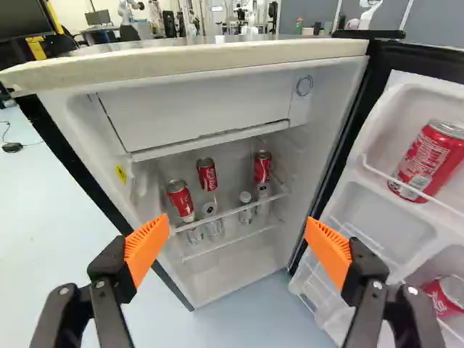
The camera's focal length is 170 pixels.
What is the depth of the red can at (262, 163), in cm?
59.8
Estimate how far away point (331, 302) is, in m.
0.502
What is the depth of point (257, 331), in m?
0.603
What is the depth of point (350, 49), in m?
0.249
